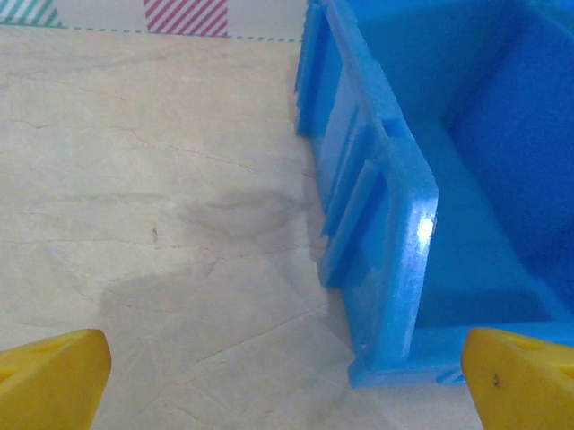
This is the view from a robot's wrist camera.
1. Which is the far one, the point at x=301, y=107 or the point at x=544, y=288?
the point at x=301, y=107
2. Give an estimate of the distance between the point at x=308, y=87 and the point at x=218, y=262.
~13.9 centimeters
3. Roughly how far is the point at x=544, y=288 from the point at x=360, y=374 in the actual scene?
~14.8 centimeters
